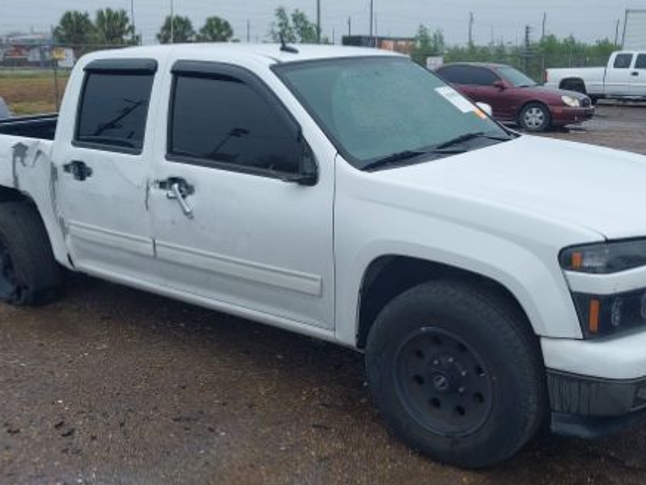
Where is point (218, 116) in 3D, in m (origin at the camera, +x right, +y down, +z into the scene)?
(-0.55, -0.66, 4.23)

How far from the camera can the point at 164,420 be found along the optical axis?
405cm

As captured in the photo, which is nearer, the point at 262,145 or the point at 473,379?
the point at 473,379

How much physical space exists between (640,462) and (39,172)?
392 cm

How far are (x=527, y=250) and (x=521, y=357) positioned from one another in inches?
16.9

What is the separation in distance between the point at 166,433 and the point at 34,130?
11.9 ft

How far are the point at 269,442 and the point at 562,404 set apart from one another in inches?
55.4

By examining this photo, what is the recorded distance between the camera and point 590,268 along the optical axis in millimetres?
3017

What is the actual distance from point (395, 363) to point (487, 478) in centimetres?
63

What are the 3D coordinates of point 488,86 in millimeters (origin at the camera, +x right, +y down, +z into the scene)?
(3613, -3401, 17474)

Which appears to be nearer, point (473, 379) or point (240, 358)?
point (473, 379)

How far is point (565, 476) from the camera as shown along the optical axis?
11.4ft

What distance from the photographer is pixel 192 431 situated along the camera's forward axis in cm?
394

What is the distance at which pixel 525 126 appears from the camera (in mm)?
17257

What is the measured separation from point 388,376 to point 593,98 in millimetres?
23071

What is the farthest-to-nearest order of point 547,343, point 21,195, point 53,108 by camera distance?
point 53,108 → point 21,195 → point 547,343

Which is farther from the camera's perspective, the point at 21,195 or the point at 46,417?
the point at 21,195

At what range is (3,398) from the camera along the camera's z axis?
4.34 m

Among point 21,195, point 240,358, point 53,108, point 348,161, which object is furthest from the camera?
point 53,108

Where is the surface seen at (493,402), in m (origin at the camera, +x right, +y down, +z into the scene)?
(0.70, 0.66, 3.31)

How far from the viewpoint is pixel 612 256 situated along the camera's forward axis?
3.03 metres

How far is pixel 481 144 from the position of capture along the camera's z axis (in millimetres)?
4325

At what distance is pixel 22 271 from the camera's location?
5.52m
